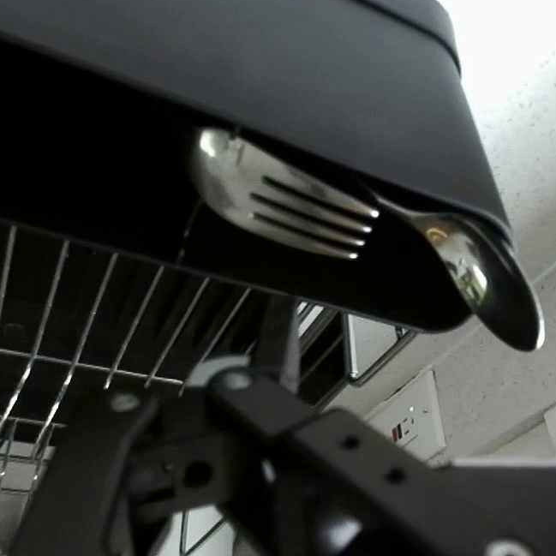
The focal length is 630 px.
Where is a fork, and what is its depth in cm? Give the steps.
Location: (287, 195)
Edges: (193, 158), (364, 245)
Size in the image = √((364 - 193)² + (245 - 158)²) = 192 px
Actual size ≈ 5.2 cm
Depth = focal length × actual size / size in the image = 630 × 5.2 / 192 = 17.1 cm
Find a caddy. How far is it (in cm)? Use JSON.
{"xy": [309, 50], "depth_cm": 19.6}
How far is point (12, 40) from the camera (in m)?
0.138
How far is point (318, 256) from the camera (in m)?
0.206
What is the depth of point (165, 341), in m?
0.404
